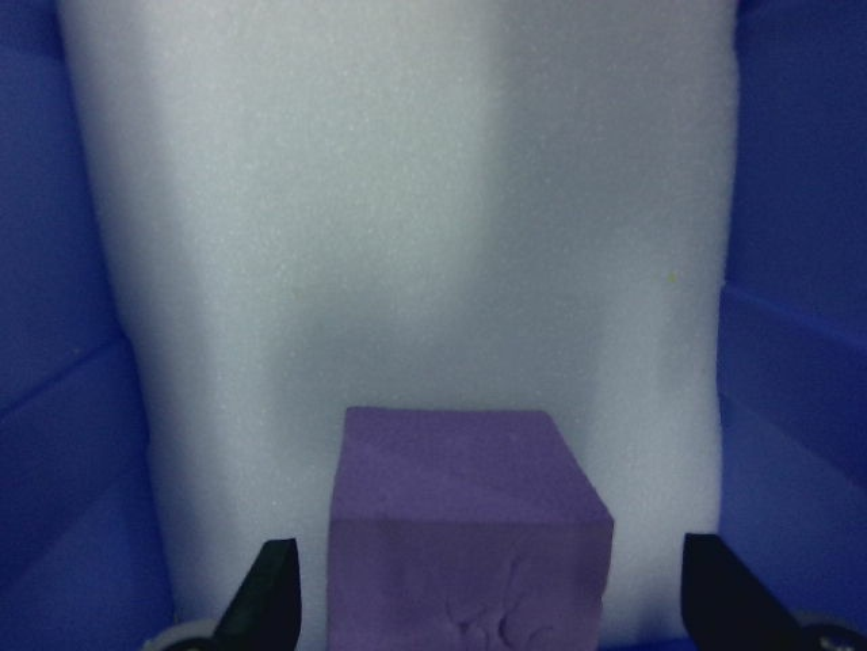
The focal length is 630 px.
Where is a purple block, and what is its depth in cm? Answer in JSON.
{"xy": [470, 536], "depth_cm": 12.5}
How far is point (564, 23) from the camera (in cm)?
15.4
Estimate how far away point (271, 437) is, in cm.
17.7
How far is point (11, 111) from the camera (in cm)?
13.3
